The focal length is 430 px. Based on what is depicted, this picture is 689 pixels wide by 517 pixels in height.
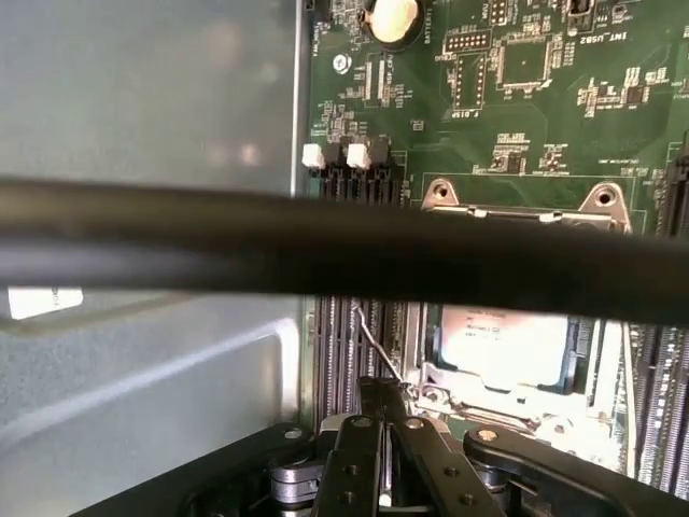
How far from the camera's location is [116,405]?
0.418ft

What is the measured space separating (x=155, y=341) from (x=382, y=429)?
0.07 metres

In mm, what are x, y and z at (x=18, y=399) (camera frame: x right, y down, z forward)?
(-78, 32, 101)

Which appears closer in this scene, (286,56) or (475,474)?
(475,474)

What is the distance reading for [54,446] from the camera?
0.11 m

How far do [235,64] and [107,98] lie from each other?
0.06 meters

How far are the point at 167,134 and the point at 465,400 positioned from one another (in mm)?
142

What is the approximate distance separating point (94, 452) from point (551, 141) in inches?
6.95

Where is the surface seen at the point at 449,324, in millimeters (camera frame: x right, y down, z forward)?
(40, 23, 164)

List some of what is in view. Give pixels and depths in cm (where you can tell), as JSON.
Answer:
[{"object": "thick black cable", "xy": [322, 241]}, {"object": "cover", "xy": [430, 371], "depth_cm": 17.0}, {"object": "thin wire lever", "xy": [375, 343]}]

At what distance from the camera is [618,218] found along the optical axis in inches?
5.50

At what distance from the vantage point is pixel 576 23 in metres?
0.14

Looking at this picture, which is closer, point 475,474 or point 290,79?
point 475,474

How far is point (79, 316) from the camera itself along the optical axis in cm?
11.1

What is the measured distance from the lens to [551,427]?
15.3 cm

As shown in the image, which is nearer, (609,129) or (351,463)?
(351,463)

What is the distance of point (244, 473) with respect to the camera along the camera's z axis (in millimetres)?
94

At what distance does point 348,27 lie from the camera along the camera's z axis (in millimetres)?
176
